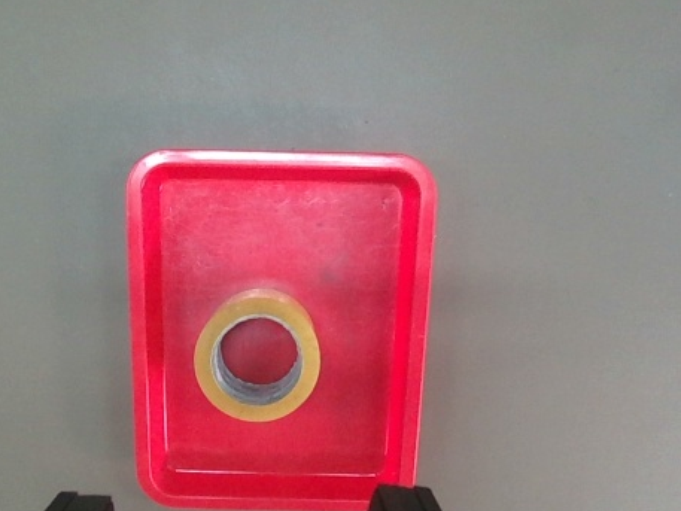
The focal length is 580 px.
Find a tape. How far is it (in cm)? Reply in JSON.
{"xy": [213, 373], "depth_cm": 50.1}
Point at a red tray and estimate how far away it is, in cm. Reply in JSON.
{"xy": [164, 256], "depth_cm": 53.1}
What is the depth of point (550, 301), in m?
0.535
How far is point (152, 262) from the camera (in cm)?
51.8
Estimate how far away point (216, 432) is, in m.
0.568
